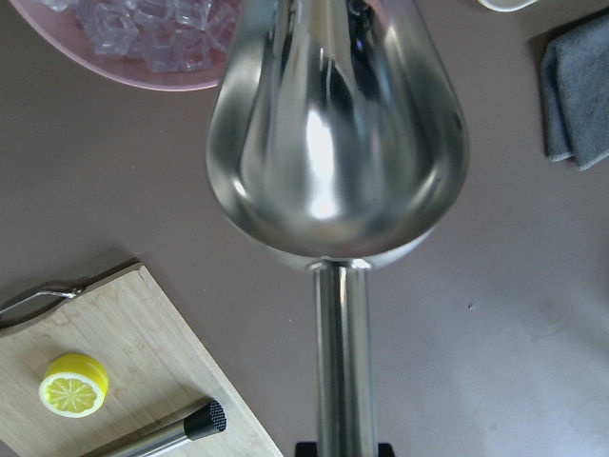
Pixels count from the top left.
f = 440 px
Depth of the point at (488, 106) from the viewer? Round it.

39 centimeters

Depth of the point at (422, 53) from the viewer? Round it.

14 centimeters

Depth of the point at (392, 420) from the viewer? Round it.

53 centimeters

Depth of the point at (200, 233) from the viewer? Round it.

41 centimeters

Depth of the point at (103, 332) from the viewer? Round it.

42 centimeters

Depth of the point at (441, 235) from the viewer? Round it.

44 centimeters

